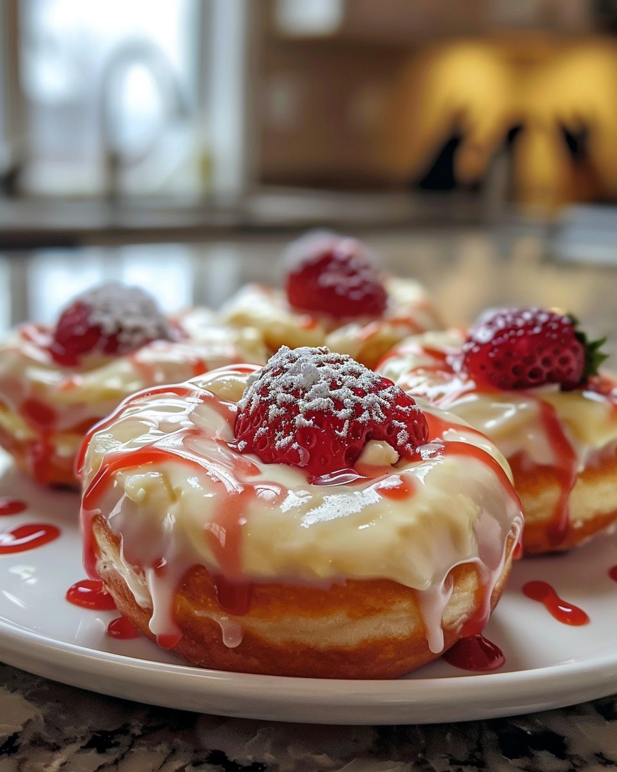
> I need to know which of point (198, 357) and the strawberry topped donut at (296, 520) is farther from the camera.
Point (198, 357).
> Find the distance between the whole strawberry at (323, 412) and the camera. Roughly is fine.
About 26 centimeters.
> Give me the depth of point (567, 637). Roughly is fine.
About 27 centimeters.
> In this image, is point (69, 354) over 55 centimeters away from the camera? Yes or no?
No.
